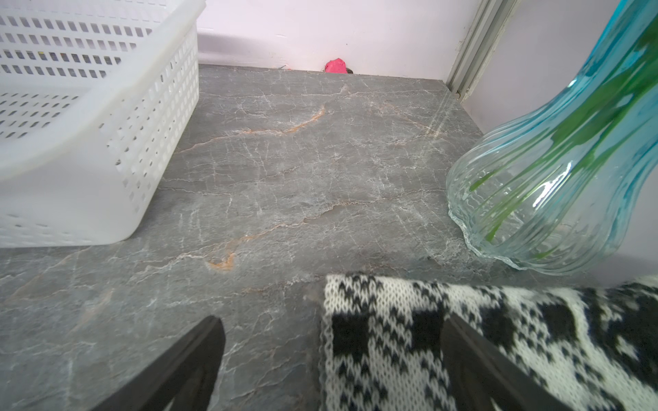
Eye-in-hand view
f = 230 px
**So how far away from us is the point at <476, 271> in this picture?
A) 7.5 inches B) 5.2 inches C) 2.5 inches D) 3.6 inches**
A) 7.5 inches

**What is the range offset of the point at <386, 93> behind the point at <537, 293>?
A) 8.7 inches B) 6.0 inches**
A) 8.7 inches

**What's the z-distance of the point at <220, 36> from the camera?
A) 24.2 inches B) 12.7 inches**
B) 12.7 inches

**Need depth of the point at <281, 217> from the camera.
A) 7.9 inches B) 11.2 inches**
A) 7.9 inches

**From where this photo was taken, how far away is the point at <338, 185>?
A) 9.0 inches B) 2.1 inches C) 1.0 inches D) 4.3 inches**
A) 9.0 inches

